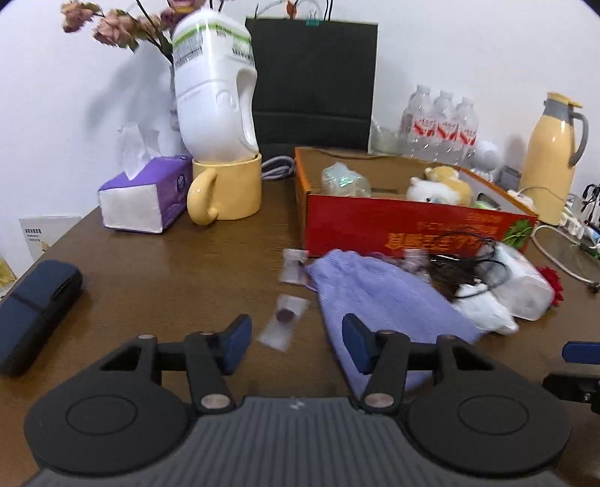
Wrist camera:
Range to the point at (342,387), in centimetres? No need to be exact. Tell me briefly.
The point at (342,387) appears at a camera distance of 17 centimetres.
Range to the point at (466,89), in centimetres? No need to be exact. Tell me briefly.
The point at (466,89) appears at a camera distance of 52 centimetres.
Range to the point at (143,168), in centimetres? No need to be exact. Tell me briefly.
The point at (143,168) appears at a camera distance of 31 centimetres.
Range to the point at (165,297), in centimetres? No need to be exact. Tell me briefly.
The point at (165,297) appears at a camera distance of 23 centimetres.
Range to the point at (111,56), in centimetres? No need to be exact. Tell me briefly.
The point at (111,56) appears at a camera distance of 46 centimetres.
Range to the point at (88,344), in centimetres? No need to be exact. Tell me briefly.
The point at (88,344) appears at a camera distance of 17 centimetres.
